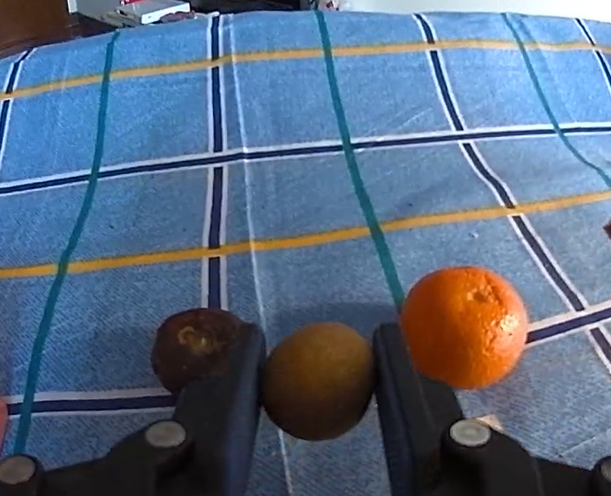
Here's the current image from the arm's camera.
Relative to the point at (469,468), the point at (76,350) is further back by 11.7 cm.
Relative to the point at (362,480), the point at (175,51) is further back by 17.6 cm.
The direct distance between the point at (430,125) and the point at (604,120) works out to 15.0 cm.
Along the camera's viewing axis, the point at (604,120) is 32.7 cm out.
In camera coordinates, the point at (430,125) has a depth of 31.3 cm.
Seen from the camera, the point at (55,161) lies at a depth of 28.9 cm.
